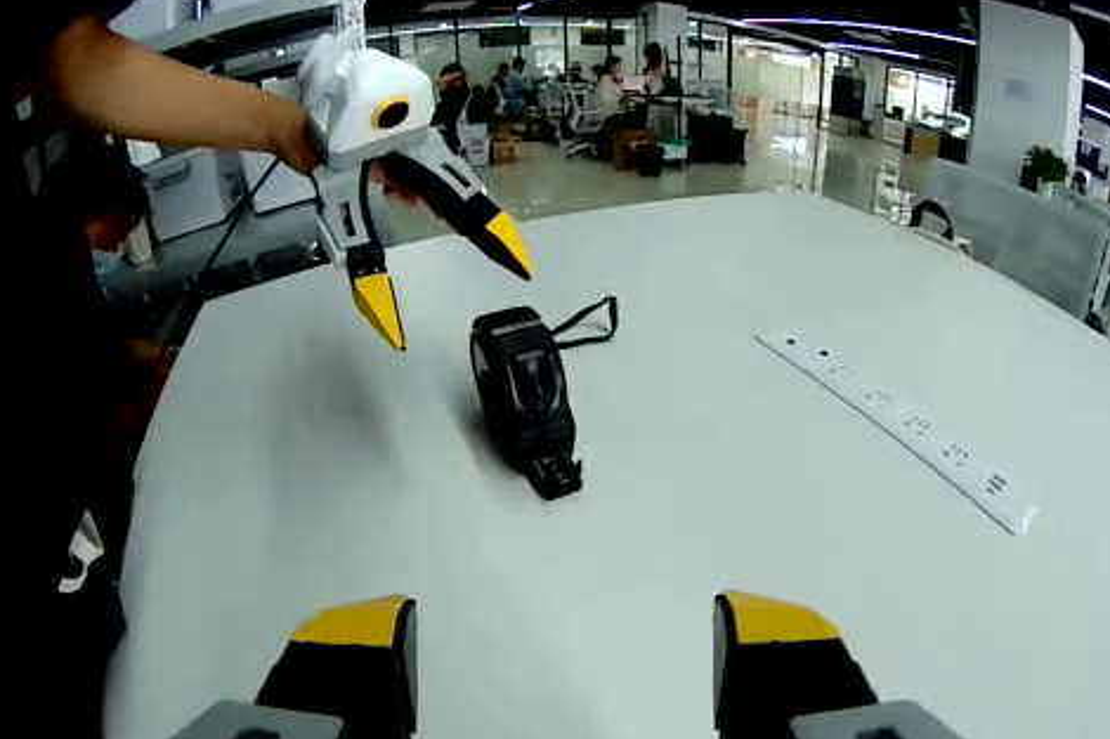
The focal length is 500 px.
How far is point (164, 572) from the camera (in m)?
0.219
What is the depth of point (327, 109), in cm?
25.0
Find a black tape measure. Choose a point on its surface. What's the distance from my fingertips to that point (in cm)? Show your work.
Where the fingertips would meet: pixel (582, 589), depth ≈ 12.5 cm
Black tape measure: pixel (516, 352), depth ≈ 28.7 cm
Forward = object depth − fingertip depth = 28.7 − 12.5 = 16.2 cm
Right of the fingertips ≈ -3.4 cm
Down from the fingertips ≈ -6.7 cm
Distance = √(forward² + right² + down²) = √(16.2² + (-3.4)² + (-6.7)²) = 17.9 cm
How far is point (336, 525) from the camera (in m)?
0.269
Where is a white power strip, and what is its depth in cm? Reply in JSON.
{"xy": [886, 407], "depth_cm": 34.5}
